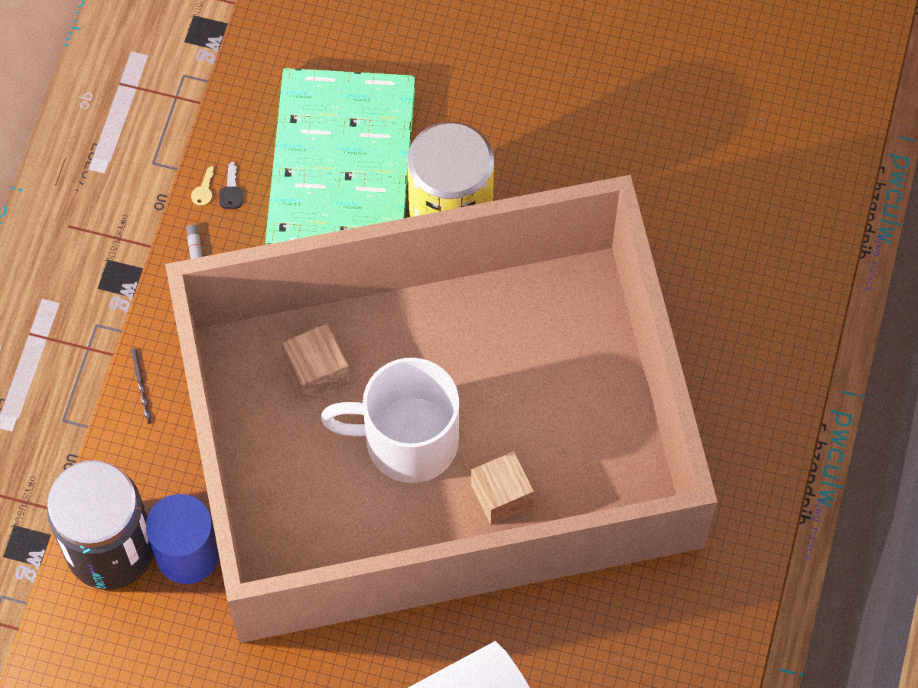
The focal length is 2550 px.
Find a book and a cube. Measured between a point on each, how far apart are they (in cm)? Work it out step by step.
Book: pixel (339, 152), depth ≈ 228.7 cm
Cube: pixel (502, 488), depth ≈ 214.2 cm
Difference in the image plane ≈ 32.6 cm
Depth difference = 228.7 − 214.2 = 14.5 cm
Straight-line distance = √(difference in the image plane² + depth difference²) = √(32.6² + 14.5²) = 35.7 cm
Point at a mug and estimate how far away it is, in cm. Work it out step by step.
Position in the image: (405, 420)
Edge pixels: (371, 457), (442, 368)
Size in the image = √((442 − 371)² + (457 − 368)²) = 114 px
True size ≈ 9.9 cm
Depth = focal length × true size ÷ size in the image = 2550 × 9.9 ÷ 114 = 221.4 cm
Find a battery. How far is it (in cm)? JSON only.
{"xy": [193, 241], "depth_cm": 226.5}
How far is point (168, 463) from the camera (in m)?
2.196
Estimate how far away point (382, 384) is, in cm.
215.6
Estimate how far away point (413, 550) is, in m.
2.040
